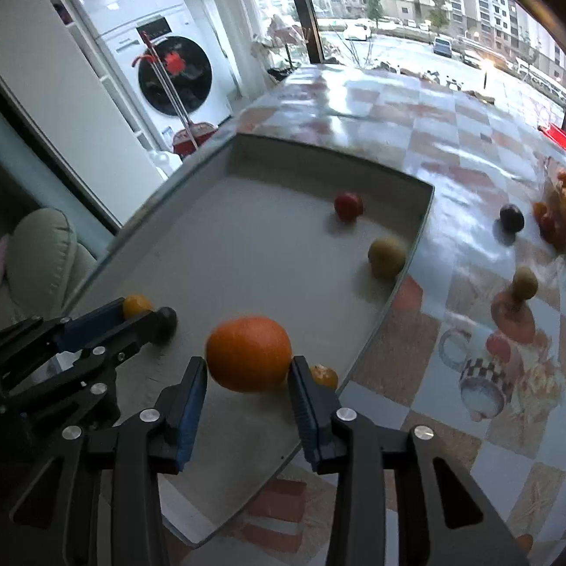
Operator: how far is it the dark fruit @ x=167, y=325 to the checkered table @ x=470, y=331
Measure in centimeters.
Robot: My estimate is 21.4cm.
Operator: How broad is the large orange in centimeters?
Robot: That'd be about 3.7cm.
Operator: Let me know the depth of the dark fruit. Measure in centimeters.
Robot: The dark fruit sits about 18.0cm away.
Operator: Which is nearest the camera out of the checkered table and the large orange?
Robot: It looks like the large orange is nearer.
